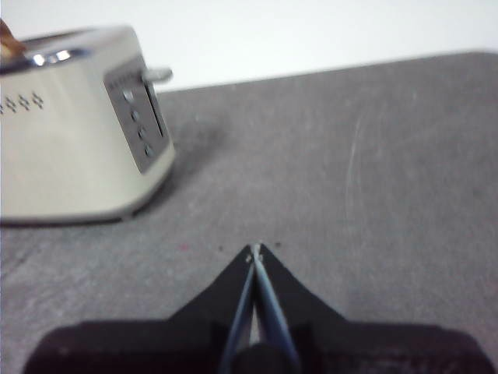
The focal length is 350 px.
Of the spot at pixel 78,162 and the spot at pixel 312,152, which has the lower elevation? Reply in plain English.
The spot at pixel 312,152 is lower.

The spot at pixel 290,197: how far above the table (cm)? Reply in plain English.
Its height is 0.0 centimeters.

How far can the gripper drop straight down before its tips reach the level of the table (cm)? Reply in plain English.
The drop is 12.3 centimeters.

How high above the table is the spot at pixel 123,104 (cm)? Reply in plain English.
It's 11.7 centimeters up.

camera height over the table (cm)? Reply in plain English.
The camera is at 21.4 centimeters.

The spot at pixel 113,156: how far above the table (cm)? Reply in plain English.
Its height is 7.7 centimeters.

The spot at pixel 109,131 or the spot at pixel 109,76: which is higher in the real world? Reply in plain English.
The spot at pixel 109,76 is higher.

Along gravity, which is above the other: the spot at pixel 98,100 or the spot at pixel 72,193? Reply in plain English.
It's the spot at pixel 98,100.

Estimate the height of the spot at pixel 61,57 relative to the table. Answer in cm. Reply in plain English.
It's 17.3 centimeters up.

